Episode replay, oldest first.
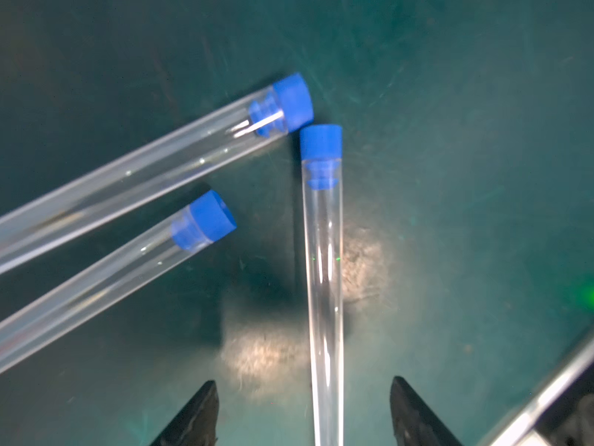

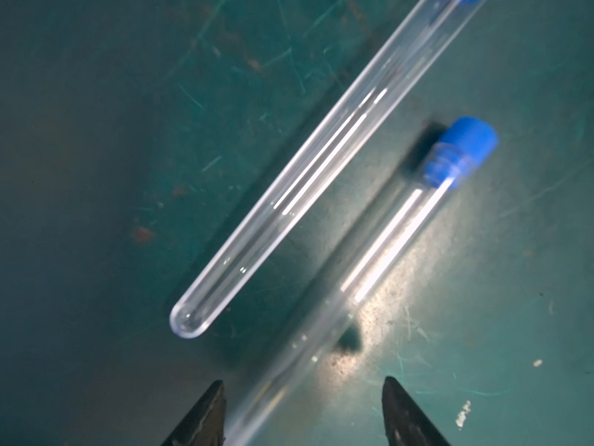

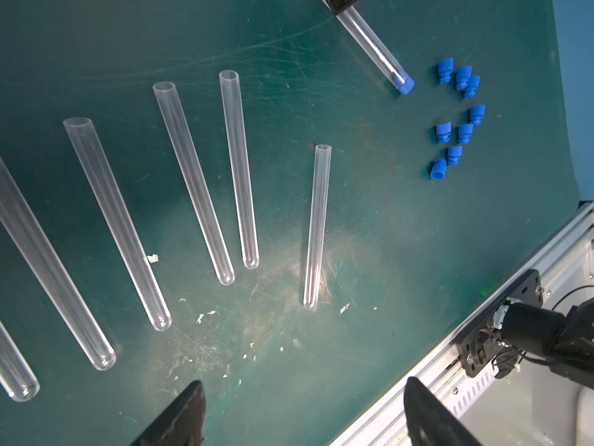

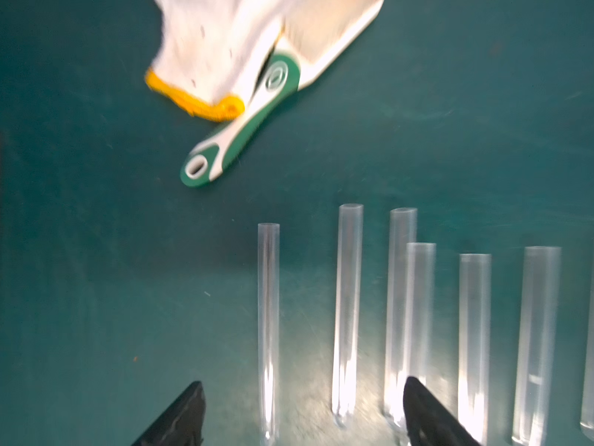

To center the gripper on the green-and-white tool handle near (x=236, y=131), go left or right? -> Left.
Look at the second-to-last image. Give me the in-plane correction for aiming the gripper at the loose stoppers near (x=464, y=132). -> 0.203 m to the right / 0.052 m up.
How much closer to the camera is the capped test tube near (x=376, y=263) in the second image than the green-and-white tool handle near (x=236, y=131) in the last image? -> 0.060 m.
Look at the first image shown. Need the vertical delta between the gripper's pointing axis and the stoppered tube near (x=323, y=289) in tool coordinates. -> 0.014 m up.
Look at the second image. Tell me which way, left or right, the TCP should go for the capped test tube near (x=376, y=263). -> Right.
